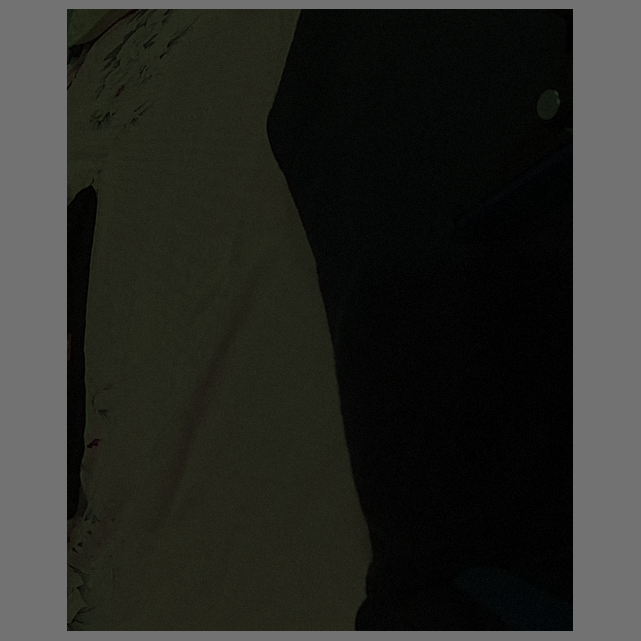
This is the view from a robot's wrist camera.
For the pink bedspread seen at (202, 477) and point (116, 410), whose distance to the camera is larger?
point (116, 410)
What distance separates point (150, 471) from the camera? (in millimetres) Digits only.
218
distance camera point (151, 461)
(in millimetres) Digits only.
219
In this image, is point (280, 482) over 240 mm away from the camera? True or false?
false
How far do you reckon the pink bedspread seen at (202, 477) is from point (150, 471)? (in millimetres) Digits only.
45
